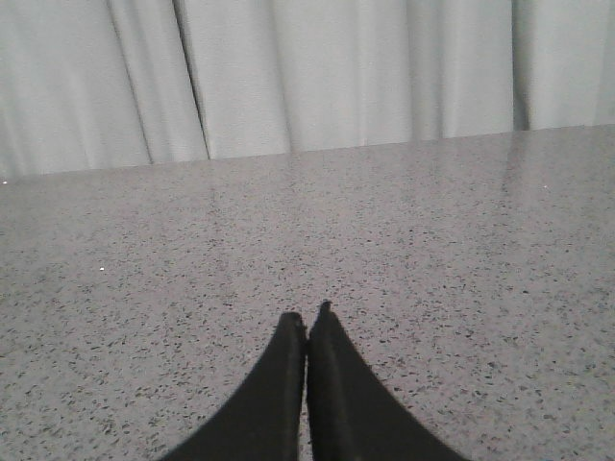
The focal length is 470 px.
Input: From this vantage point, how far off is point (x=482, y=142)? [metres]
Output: 0.587 metres
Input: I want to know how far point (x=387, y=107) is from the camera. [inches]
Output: 23.2 inches
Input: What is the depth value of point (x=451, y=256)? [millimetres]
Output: 333 millimetres
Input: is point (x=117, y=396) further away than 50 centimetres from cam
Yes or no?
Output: no
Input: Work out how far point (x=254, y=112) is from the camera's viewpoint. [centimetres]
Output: 58.2 centimetres
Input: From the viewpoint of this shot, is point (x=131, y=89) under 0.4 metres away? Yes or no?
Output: no
